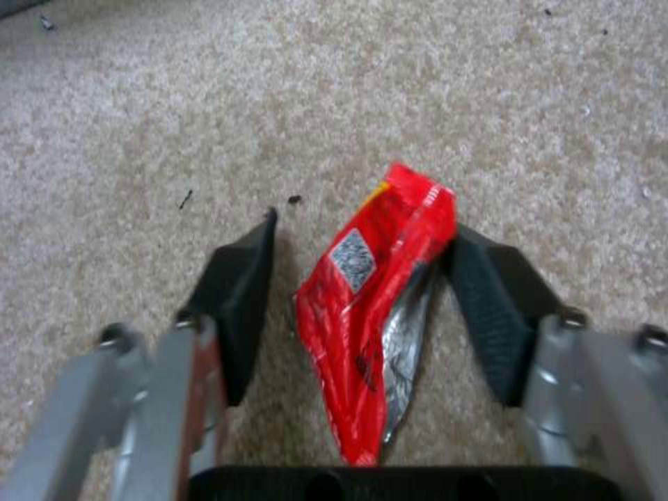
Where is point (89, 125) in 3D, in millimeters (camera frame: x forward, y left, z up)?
(179, 131, 49)

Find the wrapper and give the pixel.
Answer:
(375,299)

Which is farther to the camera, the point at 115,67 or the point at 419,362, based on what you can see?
the point at 115,67

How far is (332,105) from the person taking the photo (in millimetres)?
164

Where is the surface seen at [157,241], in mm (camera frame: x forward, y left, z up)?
(138, 73, 2)

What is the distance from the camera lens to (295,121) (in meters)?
0.16

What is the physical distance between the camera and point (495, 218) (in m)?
0.13

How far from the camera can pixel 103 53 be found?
21.2 cm

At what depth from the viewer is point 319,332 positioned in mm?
105

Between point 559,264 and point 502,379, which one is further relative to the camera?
point 559,264

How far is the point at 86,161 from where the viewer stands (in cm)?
16.7

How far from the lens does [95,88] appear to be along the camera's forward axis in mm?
195

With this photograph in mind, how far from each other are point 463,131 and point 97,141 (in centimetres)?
17.9

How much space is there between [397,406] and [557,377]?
0.04m

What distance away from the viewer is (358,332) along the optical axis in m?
0.10

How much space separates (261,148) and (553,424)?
5.21 inches

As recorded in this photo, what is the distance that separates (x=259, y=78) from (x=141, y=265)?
0.09m

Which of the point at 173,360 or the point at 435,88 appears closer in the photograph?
the point at 173,360
